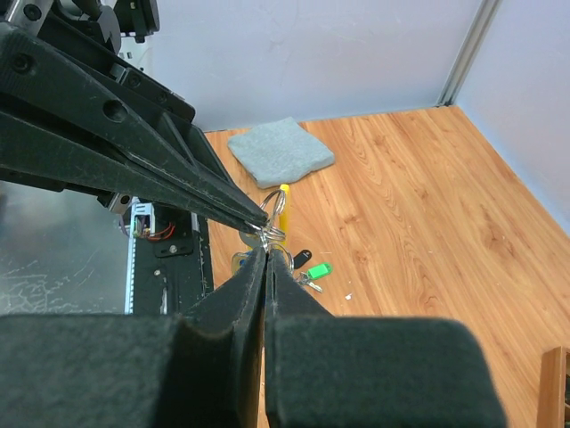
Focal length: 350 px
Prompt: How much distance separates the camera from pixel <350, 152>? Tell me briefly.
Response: 32.5 inches or so.

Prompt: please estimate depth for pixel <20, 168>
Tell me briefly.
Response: 5.3 inches or so.

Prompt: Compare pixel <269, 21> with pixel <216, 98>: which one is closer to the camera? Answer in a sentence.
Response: Pixel <269, 21> is the nearer one.

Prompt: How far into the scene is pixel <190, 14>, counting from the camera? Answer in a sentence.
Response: It's roughly 27.4 inches from the lens.

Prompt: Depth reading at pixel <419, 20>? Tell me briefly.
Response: About 31.7 inches from the camera.

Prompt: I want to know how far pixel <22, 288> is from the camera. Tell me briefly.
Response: Roughly 23.2 inches from the viewpoint.

